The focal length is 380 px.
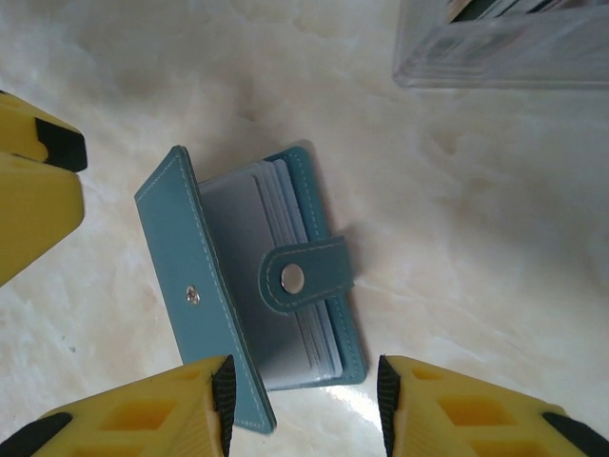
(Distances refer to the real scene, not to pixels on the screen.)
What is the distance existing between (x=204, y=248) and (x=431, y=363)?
0.101m

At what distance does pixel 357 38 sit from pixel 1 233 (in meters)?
0.137

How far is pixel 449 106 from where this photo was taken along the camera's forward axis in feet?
0.462

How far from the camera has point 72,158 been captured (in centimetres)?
13.8

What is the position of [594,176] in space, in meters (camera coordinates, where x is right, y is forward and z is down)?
(0.099, 0.126, -0.019)

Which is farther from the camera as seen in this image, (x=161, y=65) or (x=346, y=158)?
(x=161, y=65)

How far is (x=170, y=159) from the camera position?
0.442 ft

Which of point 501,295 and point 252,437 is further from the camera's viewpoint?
point 252,437

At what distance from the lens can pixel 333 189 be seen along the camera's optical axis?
0.160 metres

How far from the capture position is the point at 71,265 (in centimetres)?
22.0

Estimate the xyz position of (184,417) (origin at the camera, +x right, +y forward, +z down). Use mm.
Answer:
(-20, 63, 31)

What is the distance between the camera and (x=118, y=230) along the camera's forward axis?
0.205 meters

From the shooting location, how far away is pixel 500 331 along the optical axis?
141 millimetres

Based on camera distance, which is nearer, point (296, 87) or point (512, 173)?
point (512, 173)

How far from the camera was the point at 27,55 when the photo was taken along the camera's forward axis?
0.717 ft

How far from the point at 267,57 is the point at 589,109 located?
0.409 ft

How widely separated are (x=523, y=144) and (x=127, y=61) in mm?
190

